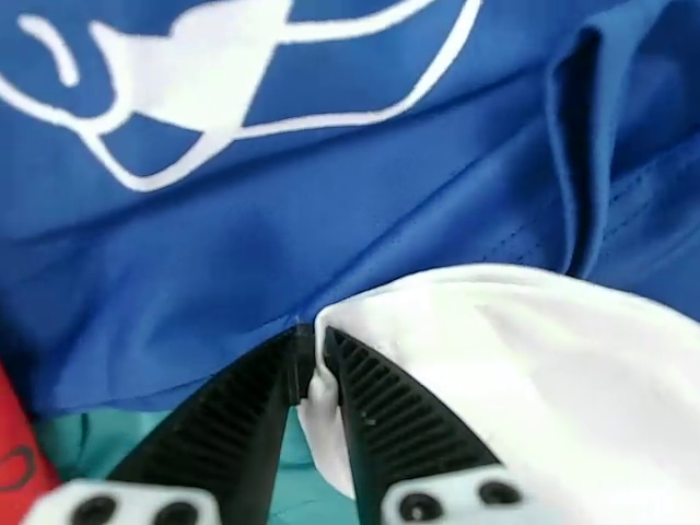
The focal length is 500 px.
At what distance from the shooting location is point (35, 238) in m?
0.112

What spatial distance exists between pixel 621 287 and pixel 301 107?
103 mm

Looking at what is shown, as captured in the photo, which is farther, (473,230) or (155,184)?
(473,230)

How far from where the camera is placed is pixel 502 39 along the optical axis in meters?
0.113

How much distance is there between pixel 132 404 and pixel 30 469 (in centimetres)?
3.0

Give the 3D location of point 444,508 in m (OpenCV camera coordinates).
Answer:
(0.015, 0.035, 0.071)

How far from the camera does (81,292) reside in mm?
123

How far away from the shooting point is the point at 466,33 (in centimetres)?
11.2

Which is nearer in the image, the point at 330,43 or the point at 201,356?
the point at 330,43

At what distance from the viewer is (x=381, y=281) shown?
0.130 meters

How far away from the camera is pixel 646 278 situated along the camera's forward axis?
142mm

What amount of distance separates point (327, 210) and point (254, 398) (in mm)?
51

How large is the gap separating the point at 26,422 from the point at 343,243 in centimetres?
9.4

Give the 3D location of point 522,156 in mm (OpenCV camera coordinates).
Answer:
(46, -25, 126)

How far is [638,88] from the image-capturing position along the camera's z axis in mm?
122

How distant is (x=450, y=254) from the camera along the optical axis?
0.132m

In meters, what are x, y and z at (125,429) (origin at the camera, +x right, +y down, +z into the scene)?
(-0.062, 0.049, 0.144)

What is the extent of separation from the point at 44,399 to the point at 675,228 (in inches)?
6.73

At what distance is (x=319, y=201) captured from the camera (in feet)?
0.416

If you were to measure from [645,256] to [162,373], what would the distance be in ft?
0.438
